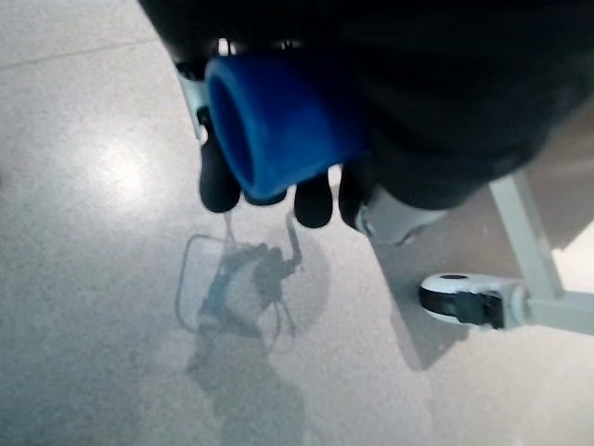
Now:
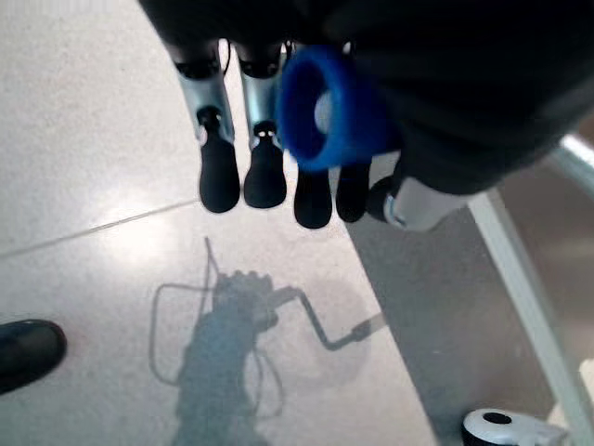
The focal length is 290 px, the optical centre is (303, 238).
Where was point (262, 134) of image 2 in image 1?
moved
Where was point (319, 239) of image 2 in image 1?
hidden
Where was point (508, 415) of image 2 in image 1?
[464, 275]
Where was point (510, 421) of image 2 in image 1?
[465, 278]
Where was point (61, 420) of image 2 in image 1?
[0, 248]
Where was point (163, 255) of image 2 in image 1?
[98, 95]
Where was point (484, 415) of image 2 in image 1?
[441, 276]
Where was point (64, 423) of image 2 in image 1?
[3, 251]
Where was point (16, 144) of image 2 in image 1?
out of view
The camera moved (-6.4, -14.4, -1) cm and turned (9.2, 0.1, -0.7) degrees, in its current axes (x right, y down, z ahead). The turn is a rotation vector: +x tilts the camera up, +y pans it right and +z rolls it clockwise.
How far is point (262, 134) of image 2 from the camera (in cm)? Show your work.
Match in image 1: it moved, so can't triangulate
Depth by eye ≈ 12.5 cm
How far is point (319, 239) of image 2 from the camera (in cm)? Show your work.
Match in image 1: hidden, so can't triangulate
Depth by eye ≈ 48.3 cm
